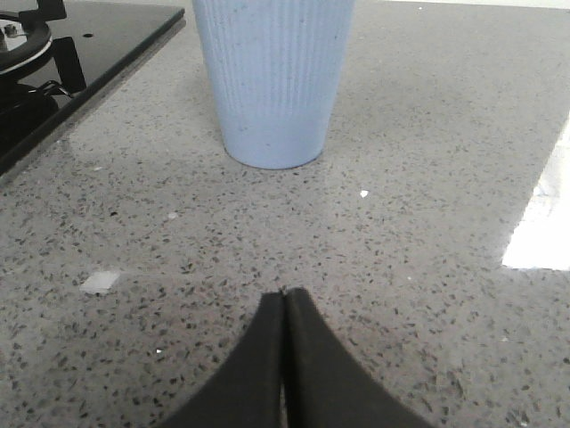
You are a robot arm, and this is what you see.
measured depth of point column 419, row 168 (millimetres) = 235
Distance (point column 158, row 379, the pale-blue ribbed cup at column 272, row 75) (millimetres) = 128
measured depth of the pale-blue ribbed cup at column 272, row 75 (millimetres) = 191
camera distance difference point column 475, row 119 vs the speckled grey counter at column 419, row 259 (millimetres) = 103
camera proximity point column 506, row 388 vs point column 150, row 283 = point column 506, row 388
